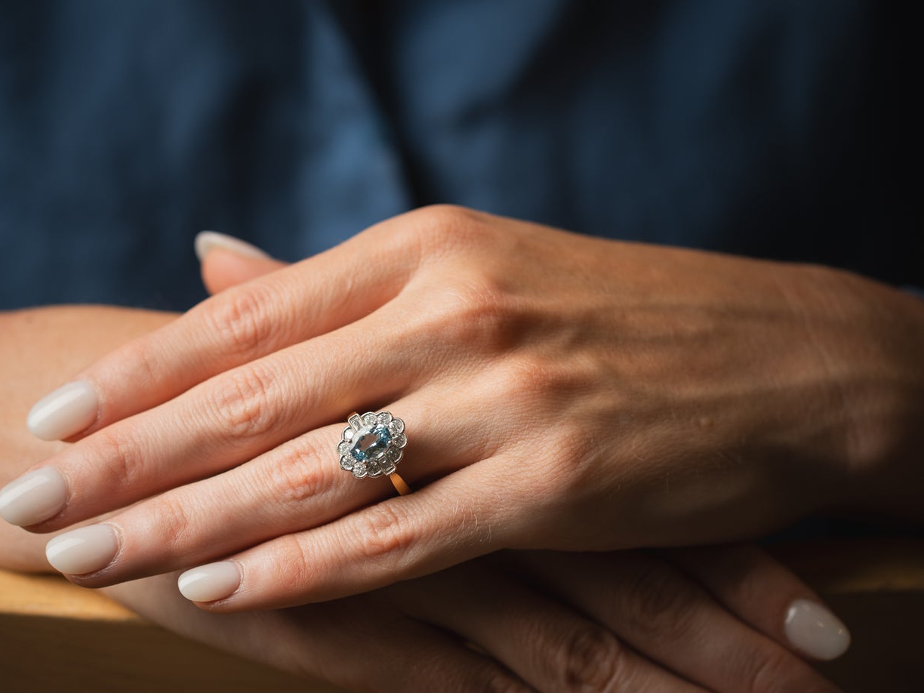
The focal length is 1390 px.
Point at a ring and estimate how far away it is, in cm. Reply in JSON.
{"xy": [374, 446], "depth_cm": 24.9}
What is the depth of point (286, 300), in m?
0.266
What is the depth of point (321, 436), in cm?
25.5
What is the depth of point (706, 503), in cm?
27.3
